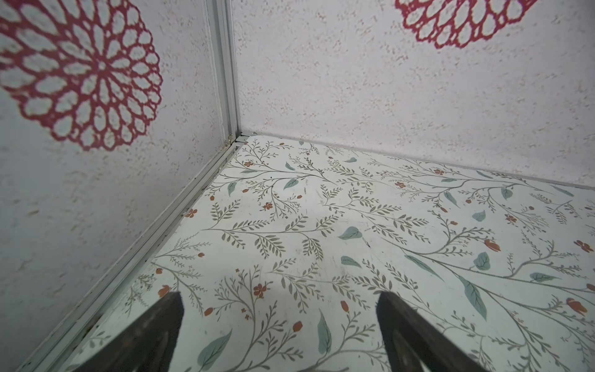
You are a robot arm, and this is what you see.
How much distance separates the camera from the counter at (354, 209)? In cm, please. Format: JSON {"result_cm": 30.0}
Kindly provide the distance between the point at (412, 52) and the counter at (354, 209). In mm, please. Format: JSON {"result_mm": 274}
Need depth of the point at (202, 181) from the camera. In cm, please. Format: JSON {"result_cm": 36.5}
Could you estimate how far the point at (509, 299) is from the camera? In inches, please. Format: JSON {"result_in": 8.3}
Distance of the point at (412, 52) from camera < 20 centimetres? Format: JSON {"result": false}
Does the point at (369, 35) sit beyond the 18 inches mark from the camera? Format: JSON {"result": false}
